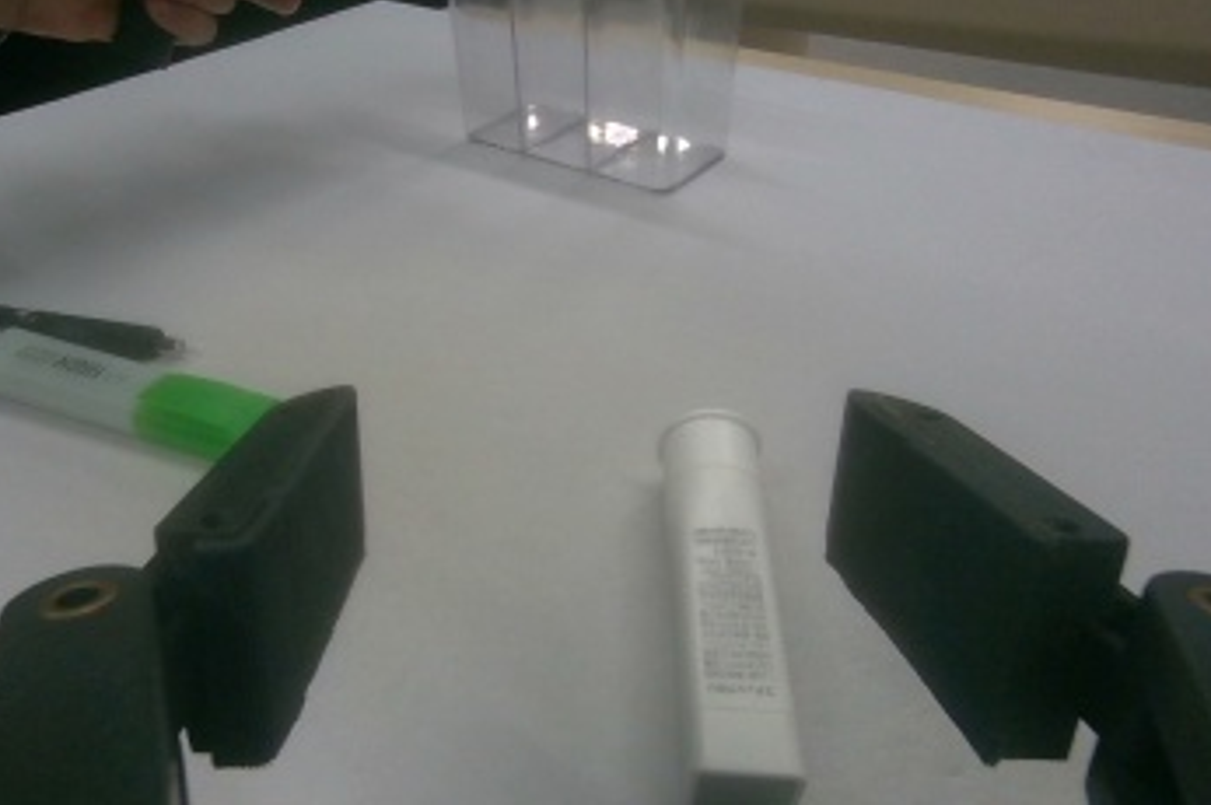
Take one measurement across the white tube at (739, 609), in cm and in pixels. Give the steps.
Actual size ≈ 1.9 cm
Opposite edges: (680, 615), (774, 606)
Apparent size = √((774 − 680)² + (615 − 606)²) = 94 px
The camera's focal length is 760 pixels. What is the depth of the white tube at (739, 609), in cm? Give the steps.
Distance = focal length × actual size / apparent size = 760 × 1.9 / 94 = 15.4 cm
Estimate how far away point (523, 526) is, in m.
0.203
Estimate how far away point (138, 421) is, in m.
0.229
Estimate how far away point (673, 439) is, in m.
0.193
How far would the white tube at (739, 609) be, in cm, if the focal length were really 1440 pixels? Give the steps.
Distance = focal length × actual size / apparent size = 1440 × 1.9 / 94 = 29.1 cm
